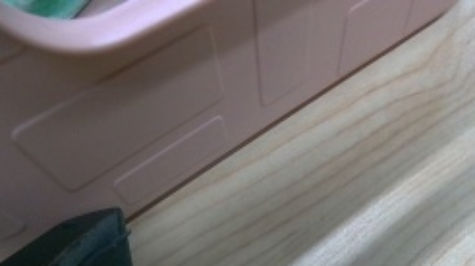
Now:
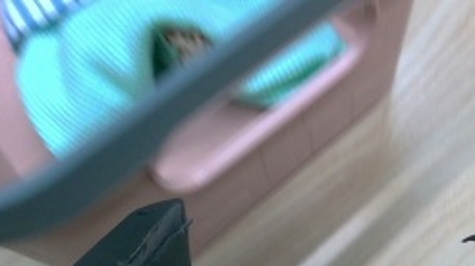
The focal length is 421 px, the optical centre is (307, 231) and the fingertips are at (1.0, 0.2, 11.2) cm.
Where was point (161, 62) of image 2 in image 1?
out of view
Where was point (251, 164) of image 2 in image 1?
[229, 57]
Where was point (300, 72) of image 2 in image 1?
out of view
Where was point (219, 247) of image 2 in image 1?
[166, 213]
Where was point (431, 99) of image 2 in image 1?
out of view
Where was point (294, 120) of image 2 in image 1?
out of view
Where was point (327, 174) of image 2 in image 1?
[357, 111]
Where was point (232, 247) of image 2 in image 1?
[189, 215]
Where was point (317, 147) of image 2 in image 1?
[347, 69]
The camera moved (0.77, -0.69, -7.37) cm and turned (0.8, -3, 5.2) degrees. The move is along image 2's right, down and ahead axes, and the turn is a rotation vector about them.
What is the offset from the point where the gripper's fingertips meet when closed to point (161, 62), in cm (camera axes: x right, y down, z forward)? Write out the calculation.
Match in image 1: out of view, so can't triangulate
Depth by eye: about 16.5 cm
Right of the camera = (x - centre x) * depth / focal length = (161 - 307) * 16.5 / 421 = -5.7 cm
Down from the camera = (y - centre y) * depth / focal length = (62 - 231) * 16.5 / 421 = -6.6 cm
From the fingertips = (right, down, depth) - fingertips = (-5.7, -6.6, 16.5) - (1.0, 0.2, 11.2) = (-6.7, -6.8, 5.3) cm
Between the fingers? no
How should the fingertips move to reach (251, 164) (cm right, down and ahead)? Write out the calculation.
Match in image 1: (229, 57)
Lens distortion: small
With the camera's turn undone = (229, 57) rotated by (-0.8, 3, -5.2) degrees = (237, 72)
Shift in y = 72 - 164 = -92 px
Pixels from centre = 72 - 231 = -159 px
Depth = (focal length * move down - pixels from centre * move ahead) / shift = (421 * (-0.69) - (-159) * (-7.37)) / (-92) = (-290.49 - 1171.83) / (-92) = -1462.32 / (-92) = 15.9 cm
Right of the camera = (x - centre x) * depth / focal length = (251 - 307) * 15.9 / 421 = -2.1 cm
Down from the camera = (y - centre y) * depth / focal length = (164 - 231) * 15.9 / 421 = -2.5 cm
From the fingertips = (right, down, depth) - fingertips = (-2.1, -2.5, 15.9) - (1.0, 0.2, 11.2) = (-3.1, -2.7, 4.7) cm
Between the fingers? no
